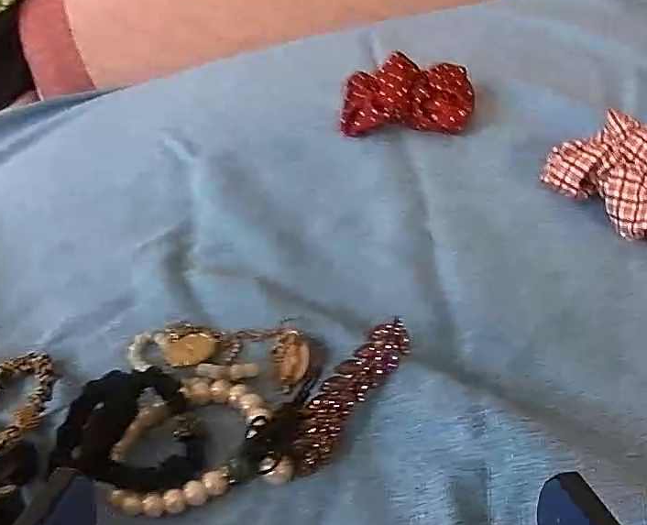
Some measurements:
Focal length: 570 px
the point at [104, 517] distance from lens (millimeters) = 190
the point at [615, 228] distance from viewpoint (millimeters) = 253
depth at the point at [480, 72] (millimeters) = 413
deeper object, the point at [5, 399] vs the point at [583, 314] = point at [5, 399]
closer to viewer the point at [535, 311] vs the point at [467, 164] = point at [535, 311]
the point at [535, 311] ↔ the point at [480, 72] distance (millimeters) = 253
